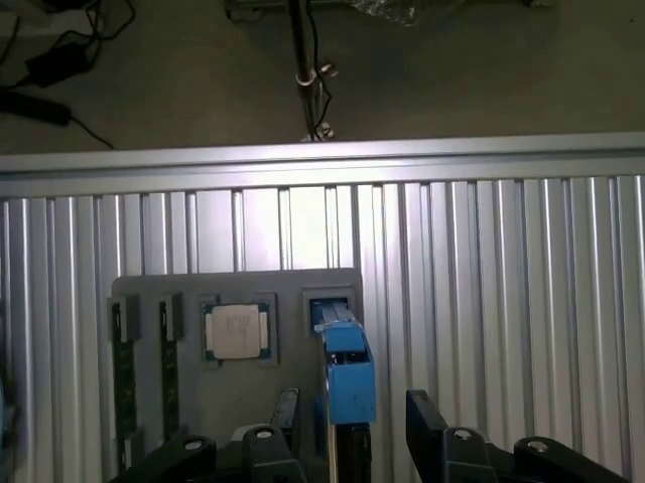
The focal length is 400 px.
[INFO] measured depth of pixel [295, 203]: 13.1 inches
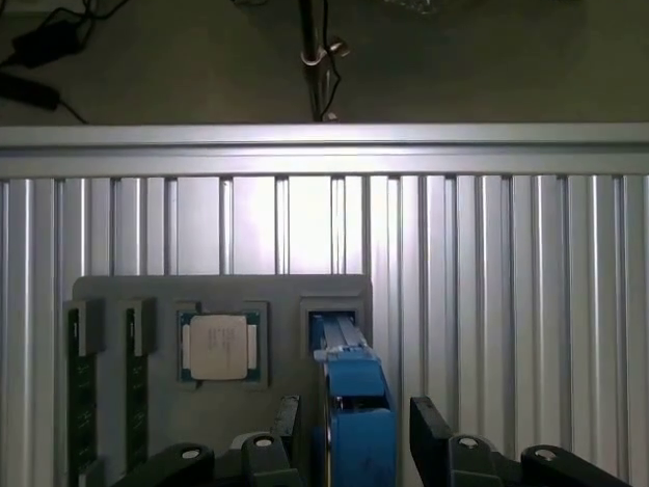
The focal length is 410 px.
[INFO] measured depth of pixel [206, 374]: 10.3 inches
